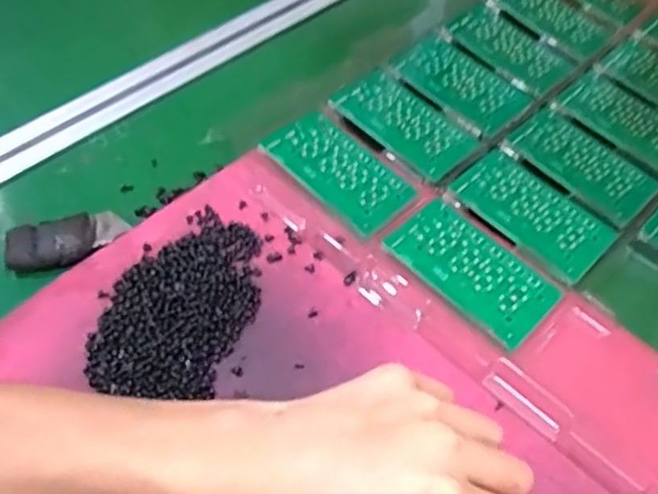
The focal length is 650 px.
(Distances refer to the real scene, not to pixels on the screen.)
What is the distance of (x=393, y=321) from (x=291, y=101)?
194mm

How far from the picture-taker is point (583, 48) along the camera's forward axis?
55.8 cm

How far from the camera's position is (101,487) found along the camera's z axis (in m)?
0.28

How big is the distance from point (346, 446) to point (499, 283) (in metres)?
0.18

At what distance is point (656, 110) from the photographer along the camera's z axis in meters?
0.52

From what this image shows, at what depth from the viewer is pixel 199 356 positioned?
378 mm

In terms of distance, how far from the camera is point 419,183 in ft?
1.49

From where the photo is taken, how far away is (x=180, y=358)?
14.77 inches

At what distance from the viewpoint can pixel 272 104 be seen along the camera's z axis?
496mm

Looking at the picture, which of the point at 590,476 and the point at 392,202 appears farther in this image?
the point at 392,202

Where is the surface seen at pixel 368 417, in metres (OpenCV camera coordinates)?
(0.017, 0.073, 0.279)

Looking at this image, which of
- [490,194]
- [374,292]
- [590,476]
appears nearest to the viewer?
[590,476]

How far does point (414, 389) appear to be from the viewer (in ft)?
0.95

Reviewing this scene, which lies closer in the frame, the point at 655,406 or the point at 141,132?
the point at 655,406

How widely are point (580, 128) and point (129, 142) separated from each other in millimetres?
342

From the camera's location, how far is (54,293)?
1.326 ft

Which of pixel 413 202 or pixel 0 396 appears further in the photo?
pixel 413 202

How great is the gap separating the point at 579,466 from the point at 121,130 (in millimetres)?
386

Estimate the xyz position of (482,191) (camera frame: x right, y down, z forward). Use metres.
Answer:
(0.108, -0.039, 0.453)

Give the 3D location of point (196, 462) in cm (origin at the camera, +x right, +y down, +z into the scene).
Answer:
(-5.5, 9.0, 27.5)

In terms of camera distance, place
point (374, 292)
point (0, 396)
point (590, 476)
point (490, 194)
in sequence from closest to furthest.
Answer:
point (0, 396) < point (590, 476) < point (374, 292) < point (490, 194)

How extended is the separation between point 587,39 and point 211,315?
0.41m

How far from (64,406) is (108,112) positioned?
27.6 centimetres
